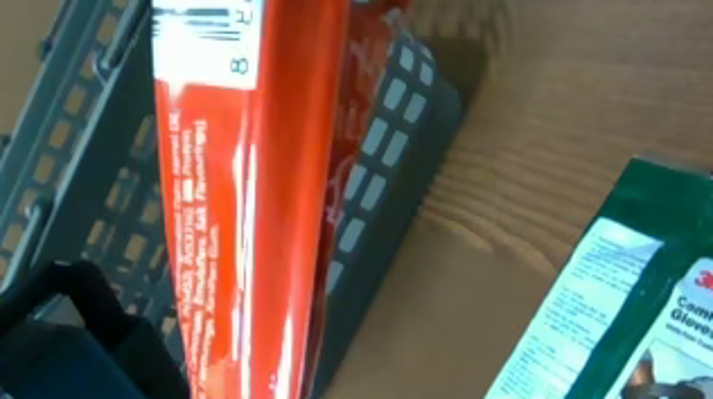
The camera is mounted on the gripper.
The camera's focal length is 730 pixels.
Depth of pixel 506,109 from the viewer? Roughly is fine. 58 centimeters.
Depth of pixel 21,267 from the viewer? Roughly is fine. 42 centimeters.
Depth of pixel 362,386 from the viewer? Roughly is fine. 56 centimeters.
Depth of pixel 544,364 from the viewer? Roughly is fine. 44 centimeters.
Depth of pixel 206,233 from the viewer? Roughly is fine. 7 centimeters.
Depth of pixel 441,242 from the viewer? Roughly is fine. 57 centimeters.
